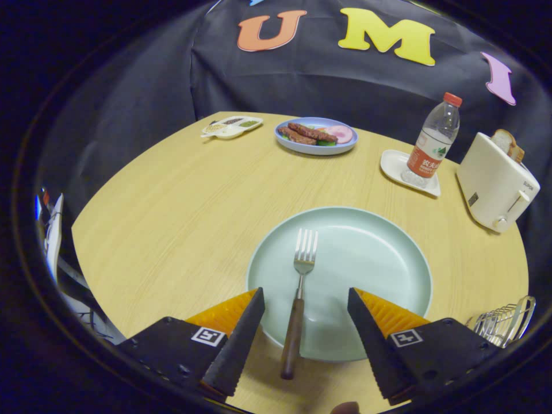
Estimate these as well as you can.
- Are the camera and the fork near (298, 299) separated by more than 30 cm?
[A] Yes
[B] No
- B
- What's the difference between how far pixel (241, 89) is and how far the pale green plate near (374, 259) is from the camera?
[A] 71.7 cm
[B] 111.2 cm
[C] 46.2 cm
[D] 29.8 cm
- C
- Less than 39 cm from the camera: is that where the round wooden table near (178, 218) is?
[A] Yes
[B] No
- A
